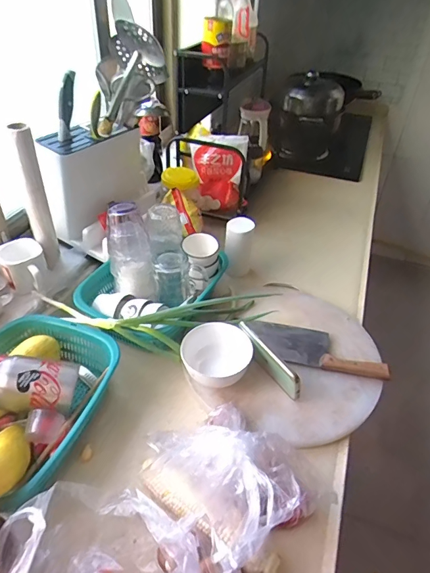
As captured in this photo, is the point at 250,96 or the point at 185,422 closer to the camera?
the point at 185,422

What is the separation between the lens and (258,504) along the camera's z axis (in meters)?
0.427

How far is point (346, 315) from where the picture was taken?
864mm

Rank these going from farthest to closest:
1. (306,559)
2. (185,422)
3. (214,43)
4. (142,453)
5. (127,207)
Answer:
(214,43) → (127,207) → (185,422) → (142,453) → (306,559)

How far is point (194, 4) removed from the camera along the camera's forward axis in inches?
50.65

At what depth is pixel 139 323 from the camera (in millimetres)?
703

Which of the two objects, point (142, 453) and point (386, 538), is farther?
point (386, 538)

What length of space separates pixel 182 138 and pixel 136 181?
0.581 feet

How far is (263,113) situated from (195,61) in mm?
351

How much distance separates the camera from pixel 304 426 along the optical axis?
67.1 cm

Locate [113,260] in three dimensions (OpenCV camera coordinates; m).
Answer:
(-0.204, -0.052, 0.818)

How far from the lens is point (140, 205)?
1.036m

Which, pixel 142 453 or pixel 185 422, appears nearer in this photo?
pixel 142 453

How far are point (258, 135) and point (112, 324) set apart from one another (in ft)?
3.107

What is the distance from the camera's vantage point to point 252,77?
1371 millimetres

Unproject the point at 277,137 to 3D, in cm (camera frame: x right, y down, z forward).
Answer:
(25.1, -59.8, 163.1)

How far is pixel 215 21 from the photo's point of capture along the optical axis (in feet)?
3.330

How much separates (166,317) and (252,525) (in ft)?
1.274

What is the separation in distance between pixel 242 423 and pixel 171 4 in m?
1.316

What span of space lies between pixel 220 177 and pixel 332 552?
2.873 ft

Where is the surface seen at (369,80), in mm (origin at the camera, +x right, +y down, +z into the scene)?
(847, -1132, 2240)

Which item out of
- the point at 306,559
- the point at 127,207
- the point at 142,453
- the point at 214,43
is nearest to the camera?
the point at 306,559

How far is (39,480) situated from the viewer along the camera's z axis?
0.525 m
